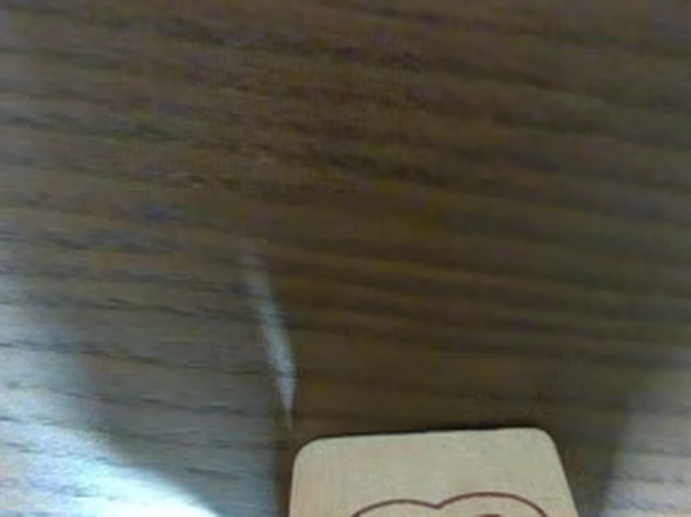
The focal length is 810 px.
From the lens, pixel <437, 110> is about 74 mm away.
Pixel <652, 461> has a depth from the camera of 92 mm.
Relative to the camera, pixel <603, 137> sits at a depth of 75 mm.
